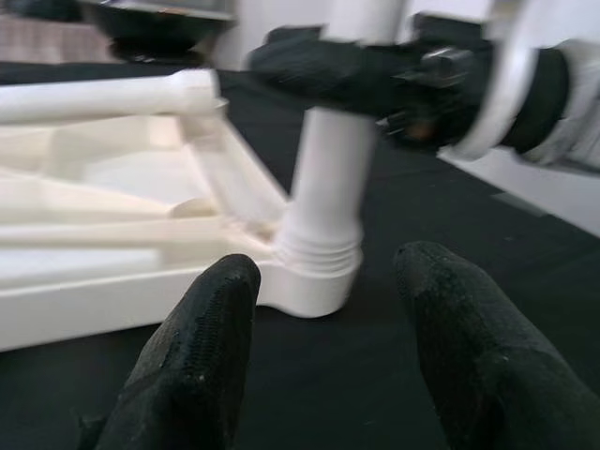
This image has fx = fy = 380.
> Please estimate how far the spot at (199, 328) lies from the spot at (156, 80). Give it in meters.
Roughly 0.381 m.
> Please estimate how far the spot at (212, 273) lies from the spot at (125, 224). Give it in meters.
Roughly 0.179 m.
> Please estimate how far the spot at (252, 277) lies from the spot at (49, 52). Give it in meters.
Roughly 1.241 m.
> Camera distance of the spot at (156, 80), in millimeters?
Roughly 389 mm from the viewpoint.
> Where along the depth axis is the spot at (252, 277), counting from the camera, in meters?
Roughly 0.094 m.
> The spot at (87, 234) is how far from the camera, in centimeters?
Depth: 23.1 cm.
